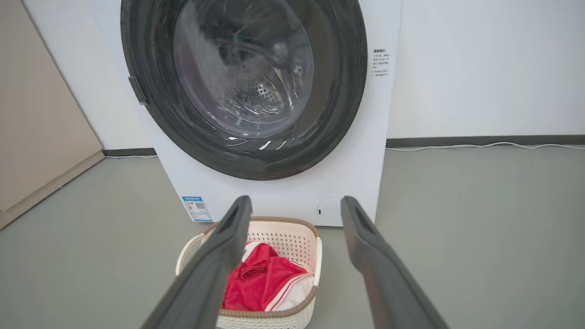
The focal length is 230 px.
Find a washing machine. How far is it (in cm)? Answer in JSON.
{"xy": [257, 76], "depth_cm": 52.8}
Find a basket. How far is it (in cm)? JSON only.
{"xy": [287, 233], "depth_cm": 62.3}
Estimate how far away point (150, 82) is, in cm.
50.3
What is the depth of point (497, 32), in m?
0.75
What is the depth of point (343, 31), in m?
0.41
